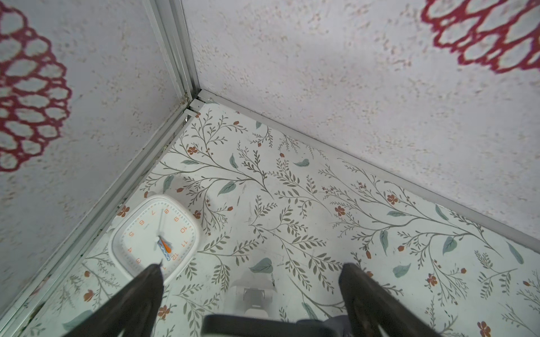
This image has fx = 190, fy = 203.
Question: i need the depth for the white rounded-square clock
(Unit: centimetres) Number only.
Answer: 23.5

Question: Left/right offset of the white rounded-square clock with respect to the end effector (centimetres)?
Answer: 12.7 left

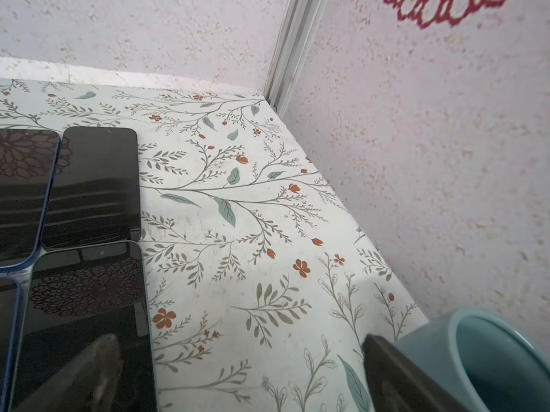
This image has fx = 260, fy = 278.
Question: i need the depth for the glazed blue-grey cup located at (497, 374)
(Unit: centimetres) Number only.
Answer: 17.5

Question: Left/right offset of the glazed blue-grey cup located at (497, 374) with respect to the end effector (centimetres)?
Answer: 17.4 right

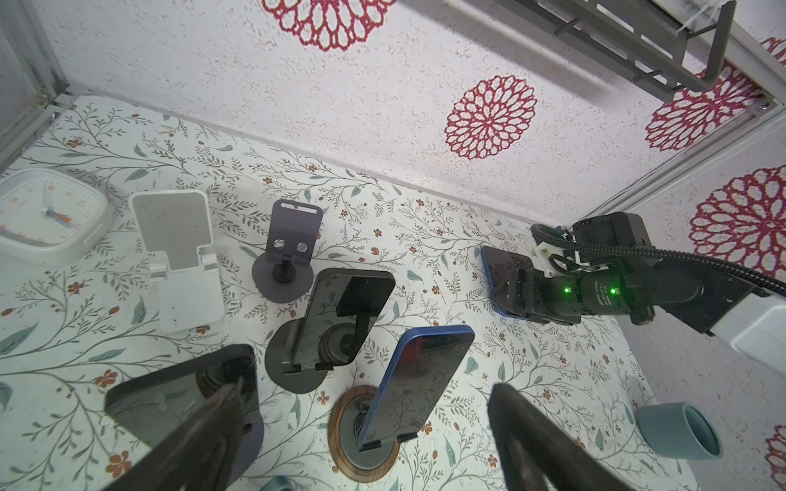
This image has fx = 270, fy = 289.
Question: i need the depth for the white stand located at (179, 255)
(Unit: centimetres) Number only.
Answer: 30.2

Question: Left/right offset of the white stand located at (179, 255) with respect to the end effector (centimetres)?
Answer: 21.3 left

